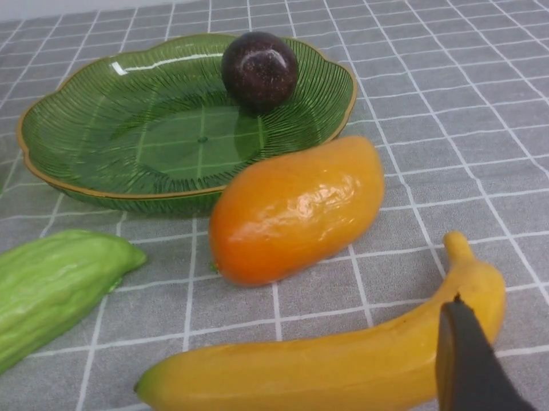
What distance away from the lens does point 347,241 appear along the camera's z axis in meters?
0.289

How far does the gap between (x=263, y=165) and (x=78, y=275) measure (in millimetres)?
112

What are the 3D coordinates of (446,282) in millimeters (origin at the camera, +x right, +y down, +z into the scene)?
(84, 38, 248)

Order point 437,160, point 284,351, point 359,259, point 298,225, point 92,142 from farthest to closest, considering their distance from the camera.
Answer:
1. point 92,142
2. point 437,160
3. point 359,259
4. point 298,225
5. point 284,351

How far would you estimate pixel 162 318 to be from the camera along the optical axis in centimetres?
28.8

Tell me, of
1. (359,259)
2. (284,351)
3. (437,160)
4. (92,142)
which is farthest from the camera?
(92,142)

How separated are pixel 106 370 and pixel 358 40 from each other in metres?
0.417

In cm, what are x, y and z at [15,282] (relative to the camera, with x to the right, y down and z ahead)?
(-12.4, 3.7, 26.0)

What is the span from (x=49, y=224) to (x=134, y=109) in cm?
14.5

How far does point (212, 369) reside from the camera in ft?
0.709

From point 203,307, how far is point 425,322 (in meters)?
0.125

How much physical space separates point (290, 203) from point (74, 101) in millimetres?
258

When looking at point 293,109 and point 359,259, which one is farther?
point 293,109

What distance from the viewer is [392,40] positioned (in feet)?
1.760

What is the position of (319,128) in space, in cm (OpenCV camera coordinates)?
(3.5, -6.1, 40.6)

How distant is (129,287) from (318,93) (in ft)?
0.732

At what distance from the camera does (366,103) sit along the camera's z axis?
0.443 metres

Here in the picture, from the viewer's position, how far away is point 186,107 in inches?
18.46

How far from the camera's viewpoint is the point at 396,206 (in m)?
0.336

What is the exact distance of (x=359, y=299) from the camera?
28.0 cm

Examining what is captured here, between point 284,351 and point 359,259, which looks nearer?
point 284,351

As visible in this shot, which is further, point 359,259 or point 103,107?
point 103,107

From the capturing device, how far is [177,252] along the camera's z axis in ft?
1.069
